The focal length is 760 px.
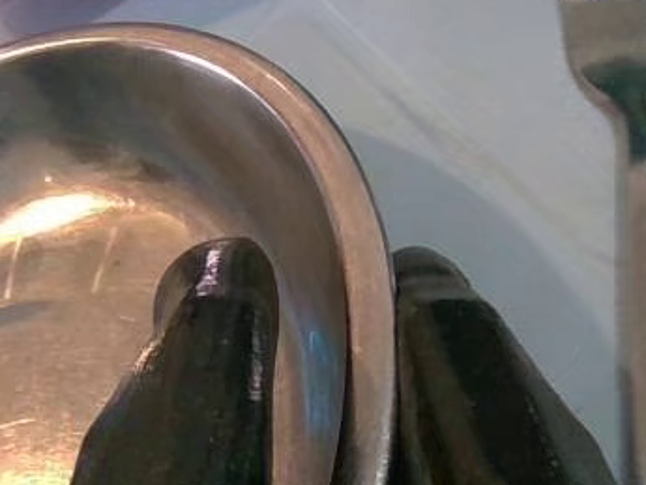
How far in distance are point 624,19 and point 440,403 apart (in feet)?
0.283

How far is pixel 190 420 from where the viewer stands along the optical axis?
6.5cm

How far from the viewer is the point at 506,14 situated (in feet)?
0.470

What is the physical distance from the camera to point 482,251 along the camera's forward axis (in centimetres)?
11.5

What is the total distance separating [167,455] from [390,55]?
0.104 m

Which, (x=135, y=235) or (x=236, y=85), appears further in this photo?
(x=135, y=235)

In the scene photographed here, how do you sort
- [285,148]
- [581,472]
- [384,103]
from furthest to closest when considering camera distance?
[384,103], [285,148], [581,472]

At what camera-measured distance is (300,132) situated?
0.355 ft

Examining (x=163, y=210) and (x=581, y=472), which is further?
(x=163, y=210)

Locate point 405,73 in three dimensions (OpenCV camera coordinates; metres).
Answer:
(0.015, -0.032, 0.143)

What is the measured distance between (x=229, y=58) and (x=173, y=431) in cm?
7.4

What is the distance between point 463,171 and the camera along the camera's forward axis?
12.5 cm

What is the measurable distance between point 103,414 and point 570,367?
6.0cm

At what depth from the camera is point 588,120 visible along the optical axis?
0.124 m

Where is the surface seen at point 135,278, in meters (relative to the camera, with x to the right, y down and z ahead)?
(-0.037, 0.007, 0.147)

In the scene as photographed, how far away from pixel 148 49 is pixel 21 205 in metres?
0.057

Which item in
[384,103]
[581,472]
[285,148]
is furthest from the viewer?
[384,103]

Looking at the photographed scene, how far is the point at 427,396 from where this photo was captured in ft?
0.236

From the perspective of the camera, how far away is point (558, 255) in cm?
11.1

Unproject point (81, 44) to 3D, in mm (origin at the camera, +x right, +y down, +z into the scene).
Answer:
(-46, -38, 140)

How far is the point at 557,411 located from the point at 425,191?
5.7 centimetres

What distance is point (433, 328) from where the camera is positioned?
8.0 centimetres

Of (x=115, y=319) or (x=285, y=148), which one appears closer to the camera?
(x=285, y=148)
